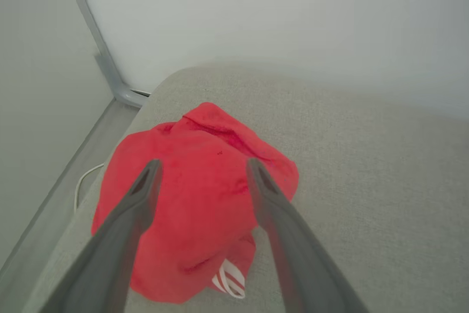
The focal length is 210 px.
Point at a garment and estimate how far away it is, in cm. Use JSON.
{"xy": [196, 247], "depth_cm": 16.8}
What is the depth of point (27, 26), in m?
0.419
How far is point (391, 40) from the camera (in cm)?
37.8
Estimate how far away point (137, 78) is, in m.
0.742
